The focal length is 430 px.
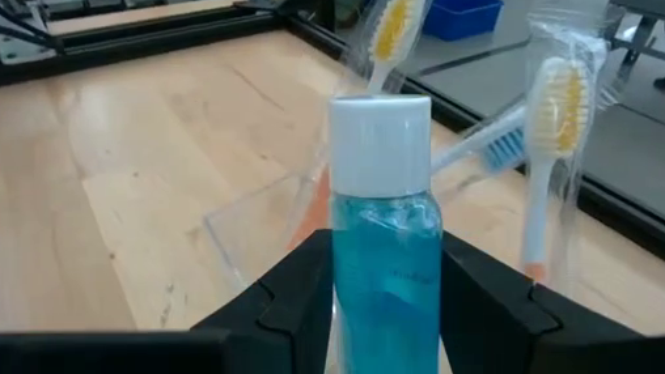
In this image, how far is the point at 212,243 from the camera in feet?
0.932

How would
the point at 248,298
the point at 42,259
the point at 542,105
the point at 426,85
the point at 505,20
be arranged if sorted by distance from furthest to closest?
the point at 505,20 → the point at 426,85 → the point at 42,259 → the point at 542,105 → the point at 248,298

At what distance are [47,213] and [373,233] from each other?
0.299m

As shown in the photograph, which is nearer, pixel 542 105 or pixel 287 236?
pixel 542 105

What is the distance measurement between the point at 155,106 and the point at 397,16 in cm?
34.2

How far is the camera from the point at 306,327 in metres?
0.067

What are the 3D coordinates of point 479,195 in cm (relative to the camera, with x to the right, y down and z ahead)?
(11.5, 0.7, 32.8)

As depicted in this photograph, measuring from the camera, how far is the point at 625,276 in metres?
0.270

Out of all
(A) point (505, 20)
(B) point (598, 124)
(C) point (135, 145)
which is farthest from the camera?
(A) point (505, 20)

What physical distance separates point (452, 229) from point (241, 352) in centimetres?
27.9

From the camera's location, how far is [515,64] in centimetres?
247.7

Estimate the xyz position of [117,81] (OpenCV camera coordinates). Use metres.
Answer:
(-0.233, -0.114, 0.453)

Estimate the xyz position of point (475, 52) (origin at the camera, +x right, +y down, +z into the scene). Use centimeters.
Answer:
(90.1, -84.2, 259.7)

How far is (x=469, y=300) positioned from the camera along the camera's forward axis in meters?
0.078

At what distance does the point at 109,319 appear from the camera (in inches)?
9.41

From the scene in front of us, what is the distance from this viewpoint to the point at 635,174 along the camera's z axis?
5.675 feet

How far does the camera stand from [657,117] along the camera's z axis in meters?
2.093

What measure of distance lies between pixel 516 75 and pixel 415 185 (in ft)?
8.479

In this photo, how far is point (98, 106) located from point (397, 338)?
0.421 metres

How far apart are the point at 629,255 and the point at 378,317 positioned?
274 mm

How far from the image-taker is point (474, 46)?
8.762 ft

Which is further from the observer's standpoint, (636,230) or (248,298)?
(636,230)

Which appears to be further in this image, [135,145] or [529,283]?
[135,145]
